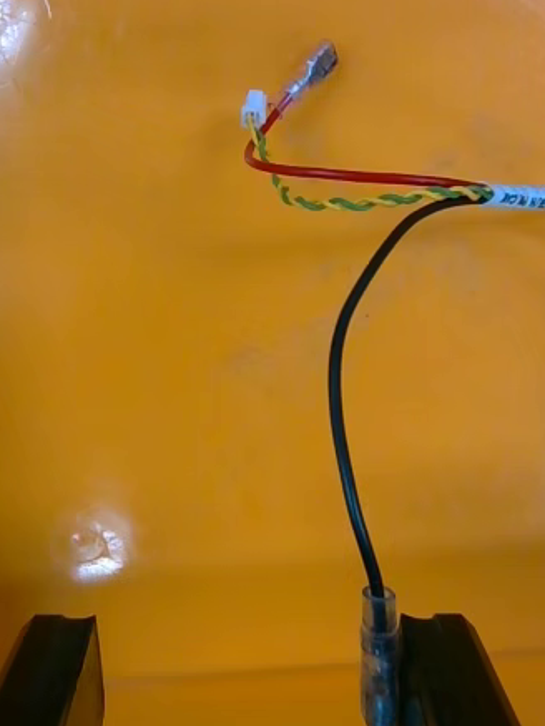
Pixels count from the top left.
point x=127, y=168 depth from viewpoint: 170 millimeters
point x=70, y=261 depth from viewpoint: 178 millimeters
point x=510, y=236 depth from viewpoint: 176 millimeters
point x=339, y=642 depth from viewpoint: 218 millimeters
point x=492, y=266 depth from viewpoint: 179 millimeters
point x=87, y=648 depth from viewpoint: 96 millimeters
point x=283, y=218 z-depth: 174 millimeters
